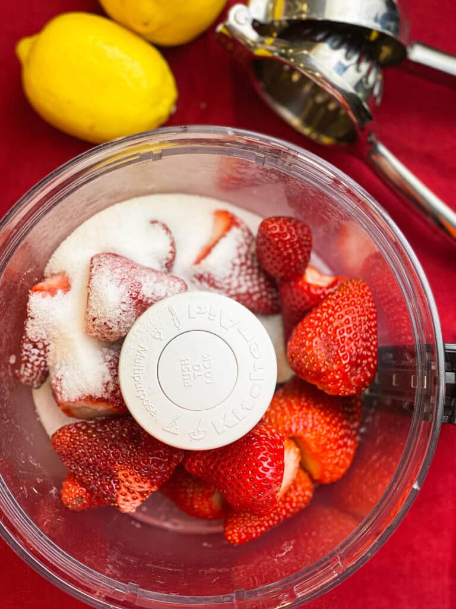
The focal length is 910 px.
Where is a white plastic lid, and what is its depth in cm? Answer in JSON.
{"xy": [198, 371], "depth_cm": 39.0}
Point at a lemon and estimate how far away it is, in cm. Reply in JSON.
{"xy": [95, 77], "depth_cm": 43.3}
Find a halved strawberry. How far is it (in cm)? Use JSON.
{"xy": [116, 459], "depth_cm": 39.9}
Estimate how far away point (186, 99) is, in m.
0.475
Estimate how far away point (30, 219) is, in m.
0.411
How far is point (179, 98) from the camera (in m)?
0.475
